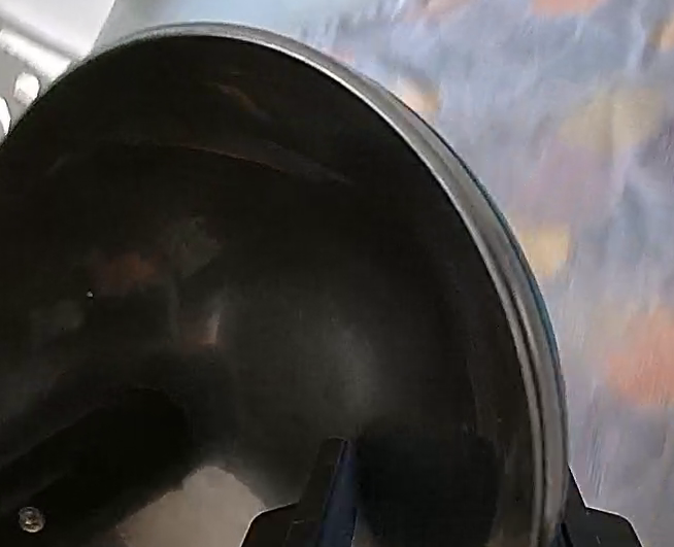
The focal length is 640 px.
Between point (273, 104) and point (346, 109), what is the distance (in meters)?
0.016

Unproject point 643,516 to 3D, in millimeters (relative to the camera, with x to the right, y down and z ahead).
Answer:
(119, 97, 216)

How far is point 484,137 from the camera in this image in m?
0.348

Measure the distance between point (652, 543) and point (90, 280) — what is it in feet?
0.716

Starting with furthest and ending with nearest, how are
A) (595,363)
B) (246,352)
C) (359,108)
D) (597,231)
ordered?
1. (597,231)
2. (595,363)
3. (246,352)
4. (359,108)

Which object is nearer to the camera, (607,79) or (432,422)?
(432,422)

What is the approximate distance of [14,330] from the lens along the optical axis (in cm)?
12.4

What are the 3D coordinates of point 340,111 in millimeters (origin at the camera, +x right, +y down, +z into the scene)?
(0, -25, 95)

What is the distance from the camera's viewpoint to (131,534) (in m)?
0.129

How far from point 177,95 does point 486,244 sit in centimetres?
6.2

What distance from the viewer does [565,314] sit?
0.898 ft

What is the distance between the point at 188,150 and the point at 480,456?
79 mm

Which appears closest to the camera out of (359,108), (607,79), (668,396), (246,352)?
(359,108)

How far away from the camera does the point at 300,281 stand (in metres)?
0.130

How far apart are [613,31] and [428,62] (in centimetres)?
12.5

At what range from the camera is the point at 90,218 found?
125 mm

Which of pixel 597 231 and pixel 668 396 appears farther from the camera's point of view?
pixel 597 231

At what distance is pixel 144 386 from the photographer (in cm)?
13.7

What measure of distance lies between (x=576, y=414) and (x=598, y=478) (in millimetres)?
30

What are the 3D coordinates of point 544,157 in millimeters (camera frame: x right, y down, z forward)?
(108, -62, 318)

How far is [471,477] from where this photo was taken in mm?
108

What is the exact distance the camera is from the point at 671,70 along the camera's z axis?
0.988ft

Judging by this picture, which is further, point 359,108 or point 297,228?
point 297,228
